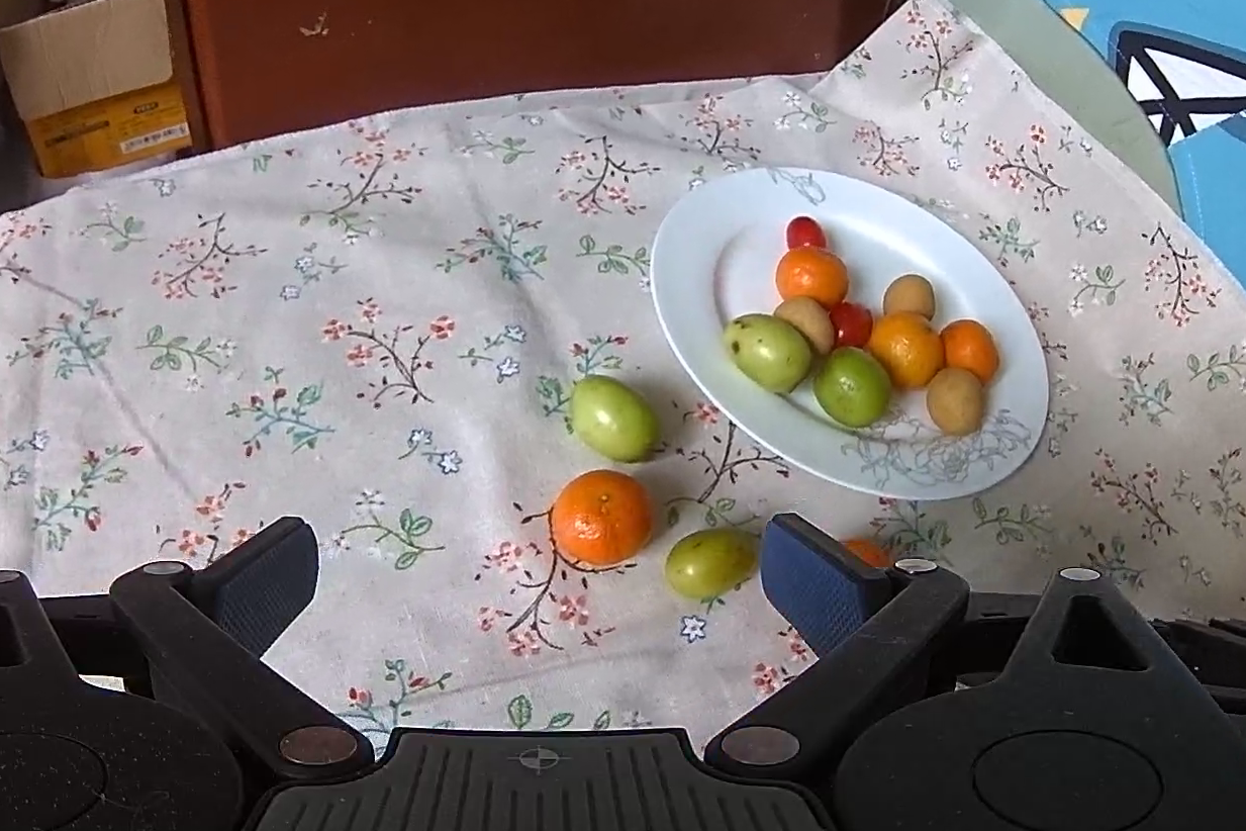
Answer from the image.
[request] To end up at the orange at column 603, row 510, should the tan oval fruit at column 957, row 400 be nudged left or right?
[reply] left
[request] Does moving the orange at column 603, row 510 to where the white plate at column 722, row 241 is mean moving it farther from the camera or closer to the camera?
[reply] farther
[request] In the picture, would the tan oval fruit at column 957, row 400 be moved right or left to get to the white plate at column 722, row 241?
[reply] left
